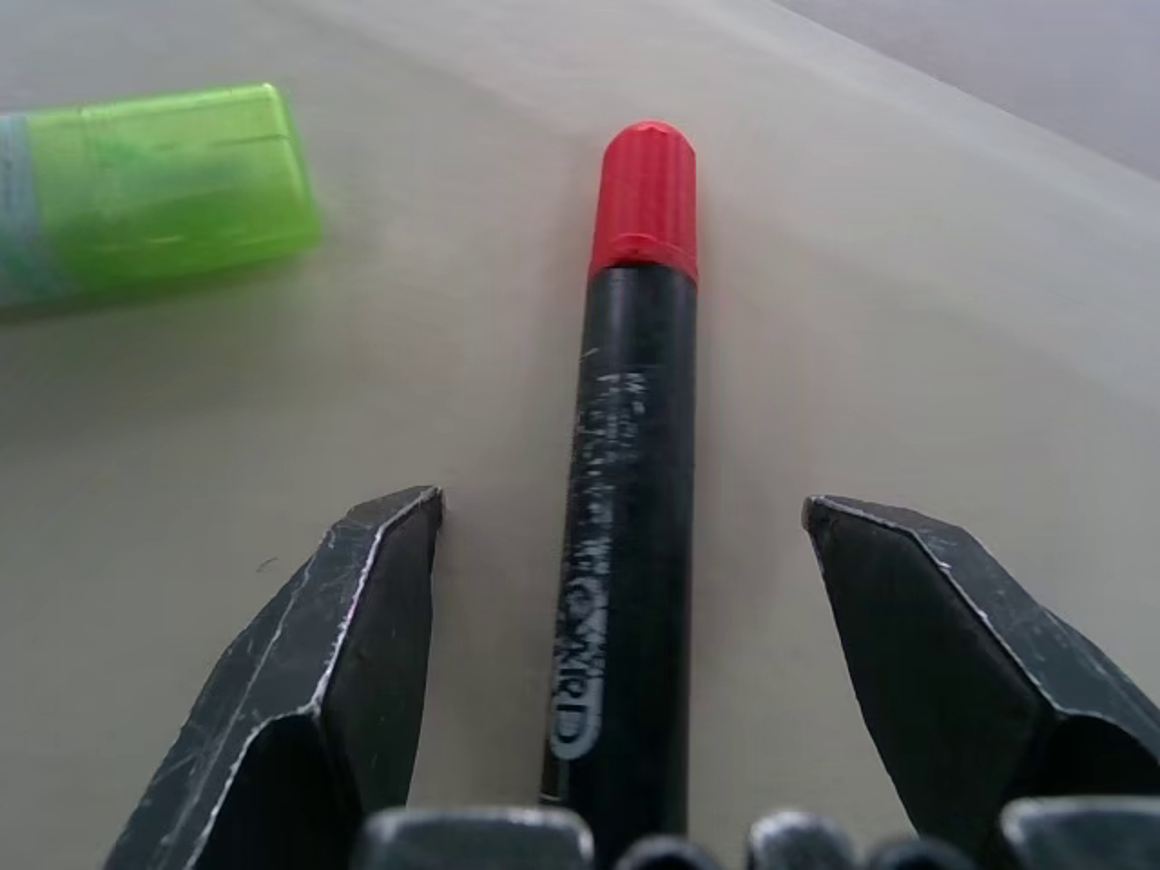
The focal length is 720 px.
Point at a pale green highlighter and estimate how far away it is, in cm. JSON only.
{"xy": [154, 189], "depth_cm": 10.2}
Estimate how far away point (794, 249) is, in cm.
13.9
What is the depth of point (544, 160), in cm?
14.0
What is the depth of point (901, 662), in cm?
7.6
